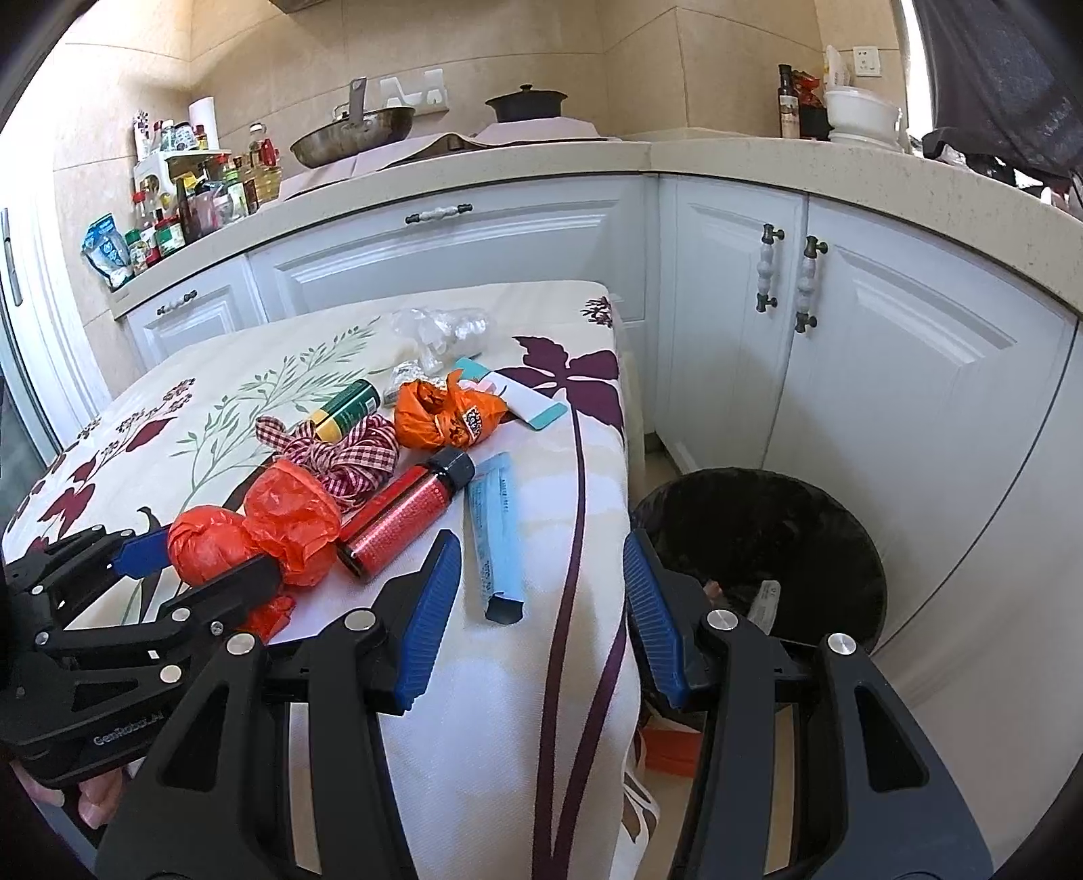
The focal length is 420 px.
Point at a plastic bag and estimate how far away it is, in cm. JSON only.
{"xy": [434, 417], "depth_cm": 19.1}
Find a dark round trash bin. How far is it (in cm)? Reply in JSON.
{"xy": [735, 526], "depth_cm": 44.5}
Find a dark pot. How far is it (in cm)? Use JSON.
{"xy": [520, 105], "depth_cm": 74.4}
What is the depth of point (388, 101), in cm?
82.3
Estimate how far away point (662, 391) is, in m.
0.948
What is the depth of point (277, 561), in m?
0.125
